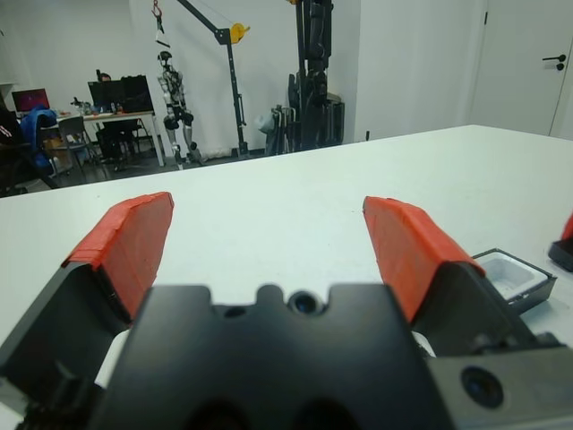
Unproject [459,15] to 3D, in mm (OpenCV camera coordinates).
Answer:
(1362, -1501, 1874)

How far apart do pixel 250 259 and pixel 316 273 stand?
71mm

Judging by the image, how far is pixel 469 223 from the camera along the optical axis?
1.134 feet

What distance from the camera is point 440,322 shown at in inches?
3.03

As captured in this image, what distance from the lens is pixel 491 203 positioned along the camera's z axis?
40.2 cm

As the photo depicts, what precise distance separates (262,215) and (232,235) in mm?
64

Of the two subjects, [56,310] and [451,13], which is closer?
[56,310]

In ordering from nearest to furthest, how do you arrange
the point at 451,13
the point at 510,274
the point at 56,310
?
the point at 56,310
the point at 510,274
the point at 451,13

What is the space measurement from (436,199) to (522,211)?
0.111 meters

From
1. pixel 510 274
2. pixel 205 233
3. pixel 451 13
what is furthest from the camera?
pixel 451 13

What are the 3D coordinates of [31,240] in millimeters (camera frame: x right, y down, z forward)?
(-317, 20, 355)

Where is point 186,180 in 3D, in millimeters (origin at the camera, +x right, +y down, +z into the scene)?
(-157, -85, 511)

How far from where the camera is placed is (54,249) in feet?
1.090

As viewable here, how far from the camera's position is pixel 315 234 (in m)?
0.332

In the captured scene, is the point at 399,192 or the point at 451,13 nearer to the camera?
the point at 399,192

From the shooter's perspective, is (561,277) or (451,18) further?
(451,18)

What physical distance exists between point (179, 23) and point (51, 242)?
241.0 centimetres

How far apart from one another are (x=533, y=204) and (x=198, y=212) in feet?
1.639

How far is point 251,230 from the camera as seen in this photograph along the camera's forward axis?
34.0 cm

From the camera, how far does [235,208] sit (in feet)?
1.311

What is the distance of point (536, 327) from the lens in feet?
0.651

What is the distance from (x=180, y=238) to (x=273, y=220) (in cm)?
12.2

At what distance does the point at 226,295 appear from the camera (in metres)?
0.240
